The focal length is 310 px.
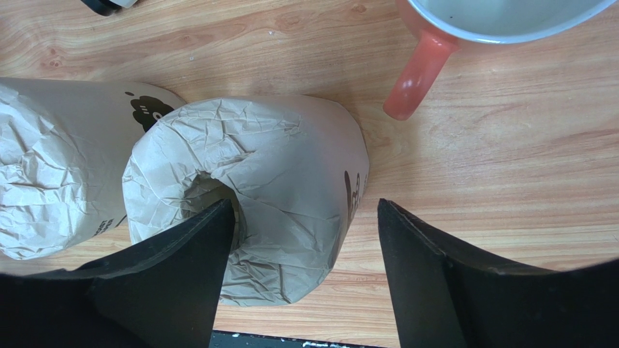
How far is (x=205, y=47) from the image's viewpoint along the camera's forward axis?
0.24 m

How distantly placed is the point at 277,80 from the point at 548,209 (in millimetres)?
202

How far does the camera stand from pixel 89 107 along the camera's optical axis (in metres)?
0.17

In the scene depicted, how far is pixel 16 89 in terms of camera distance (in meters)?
0.16

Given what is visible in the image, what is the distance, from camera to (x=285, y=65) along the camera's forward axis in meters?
0.23

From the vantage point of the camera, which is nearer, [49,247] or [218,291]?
[218,291]

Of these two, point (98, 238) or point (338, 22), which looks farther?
point (98, 238)

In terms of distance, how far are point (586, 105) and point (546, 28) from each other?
12.2 centimetres

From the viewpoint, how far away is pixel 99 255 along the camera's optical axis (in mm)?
323

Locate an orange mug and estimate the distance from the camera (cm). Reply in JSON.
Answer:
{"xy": [429, 58], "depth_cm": 12.1}

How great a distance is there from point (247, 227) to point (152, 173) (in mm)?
52

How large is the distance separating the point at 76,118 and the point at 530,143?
0.27 m

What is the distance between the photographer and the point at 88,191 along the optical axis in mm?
159

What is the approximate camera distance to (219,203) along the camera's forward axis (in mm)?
140

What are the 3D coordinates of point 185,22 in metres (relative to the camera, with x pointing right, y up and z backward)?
(-0.092, 0.116, -0.238)

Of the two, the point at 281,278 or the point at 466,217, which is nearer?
the point at 281,278

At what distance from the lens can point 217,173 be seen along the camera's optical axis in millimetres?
127

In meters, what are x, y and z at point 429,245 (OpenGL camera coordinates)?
(0.035, -0.021, -0.089)
